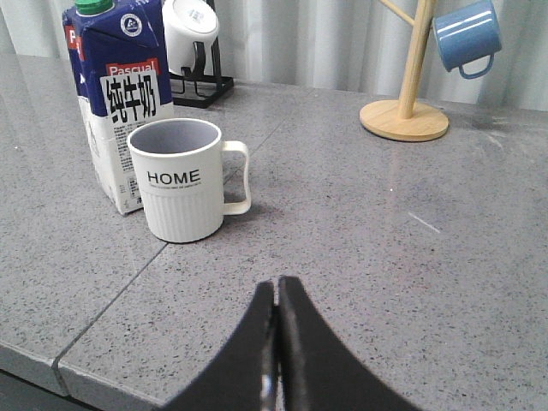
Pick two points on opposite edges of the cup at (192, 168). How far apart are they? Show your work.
Physical size: about 11.6 cm
Opposite edges: (180, 118), (209, 234)
Size in the image = sqrt((209 - 180)^2 + (234 - 118)^2) = 120 px
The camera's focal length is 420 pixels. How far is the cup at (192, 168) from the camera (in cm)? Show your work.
Distance = focal length * physical size / size in the image = 420 * 11.6 / 120 = 40.6 cm
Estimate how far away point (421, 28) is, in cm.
55.7
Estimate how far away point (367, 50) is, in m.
0.77
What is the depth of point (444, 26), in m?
0.54
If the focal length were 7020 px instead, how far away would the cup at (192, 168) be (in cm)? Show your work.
Distance = focal length * physical size / size in the image = 7020 * 11.6 / 120 = 678.6 cm
